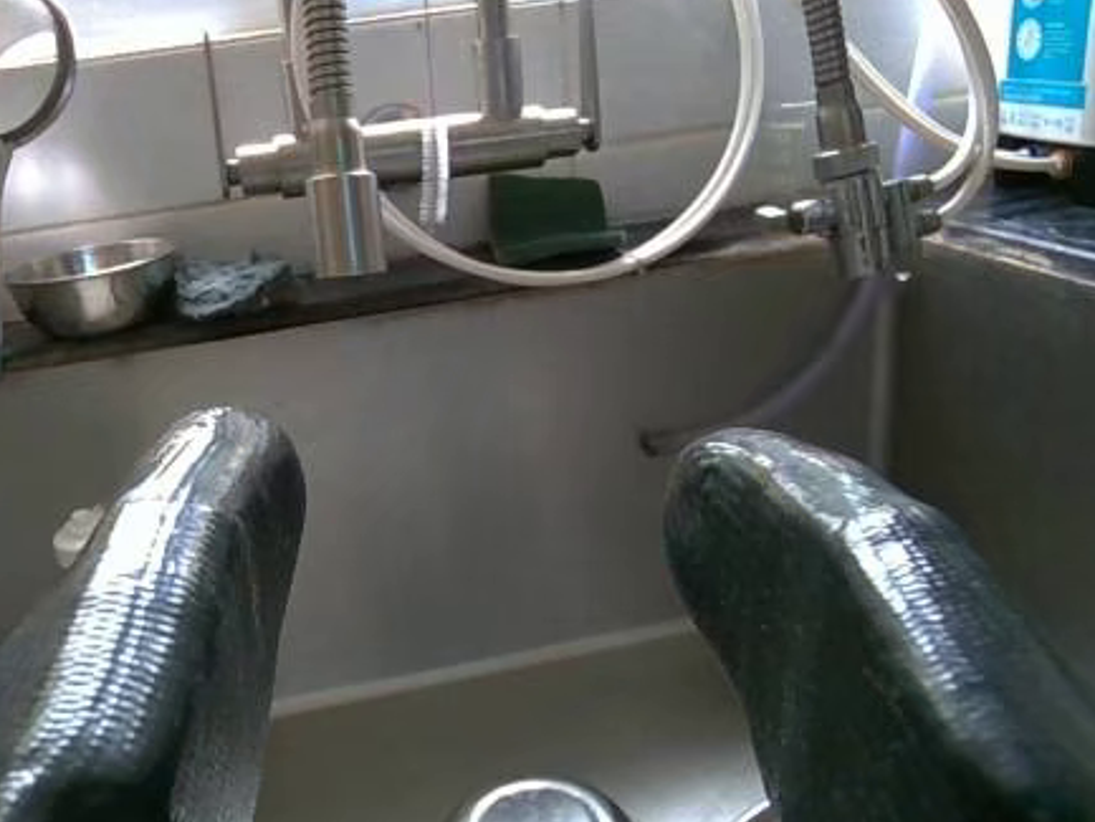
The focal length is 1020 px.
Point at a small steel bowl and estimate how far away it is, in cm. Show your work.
Location: (89, 289)
Edge pixels: (22, 308), (176, 269)
Apparent size = √((176 − 22)² + (308 − 269)²) = 159 px
Actual size ≈ 7.6 cm
Depth = focal length × actual size ÷ apparent size = 1020 × 7.6 ÷ 159 = 48.8 cm
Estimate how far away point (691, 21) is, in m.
0.548
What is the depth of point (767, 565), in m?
0.082
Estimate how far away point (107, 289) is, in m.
0.481
